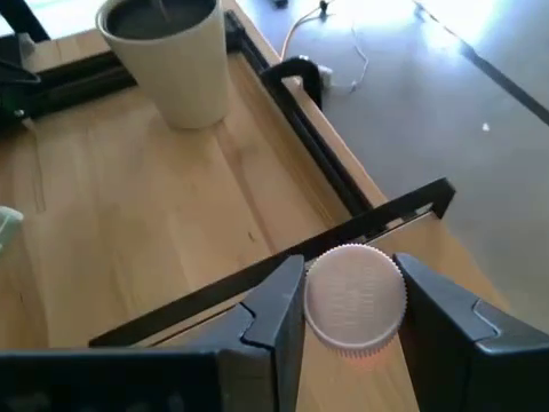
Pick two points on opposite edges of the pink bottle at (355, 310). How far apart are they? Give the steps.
Actual size ≈ 2.6 cm
Endpoints: (355, 244), (355, 356)
Apparent size = 356 - 244 = 112 px
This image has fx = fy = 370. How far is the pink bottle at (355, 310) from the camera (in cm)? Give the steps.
Distance = focal length * actual size / apparent size = 370 * 2.6 / 112 = 8.6 cm
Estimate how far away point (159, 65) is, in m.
0.398
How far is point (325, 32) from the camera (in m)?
2.080
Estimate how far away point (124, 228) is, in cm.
41.8
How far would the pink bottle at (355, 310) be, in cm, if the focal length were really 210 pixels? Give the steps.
Distance = focal length * actual size / apparent size = 210 * 2.6 / 112 = 4.9 cm
